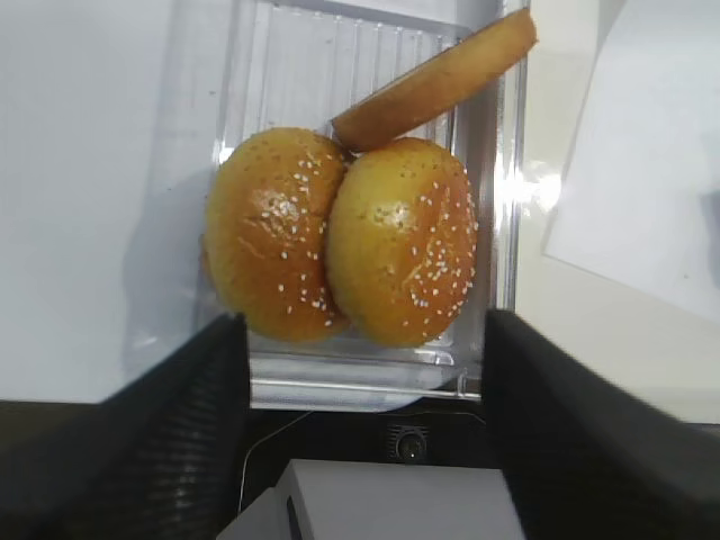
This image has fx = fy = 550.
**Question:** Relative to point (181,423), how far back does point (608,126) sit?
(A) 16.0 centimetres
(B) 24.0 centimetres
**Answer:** B

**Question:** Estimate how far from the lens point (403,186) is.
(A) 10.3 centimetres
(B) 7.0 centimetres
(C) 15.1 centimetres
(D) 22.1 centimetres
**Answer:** D

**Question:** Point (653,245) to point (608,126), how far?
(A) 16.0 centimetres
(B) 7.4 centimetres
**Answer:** B

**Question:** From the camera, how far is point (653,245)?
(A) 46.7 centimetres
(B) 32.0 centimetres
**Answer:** B

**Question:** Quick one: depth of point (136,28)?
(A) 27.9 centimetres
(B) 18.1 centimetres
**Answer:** A

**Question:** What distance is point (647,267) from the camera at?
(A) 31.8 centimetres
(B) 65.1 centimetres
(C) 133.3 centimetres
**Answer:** A

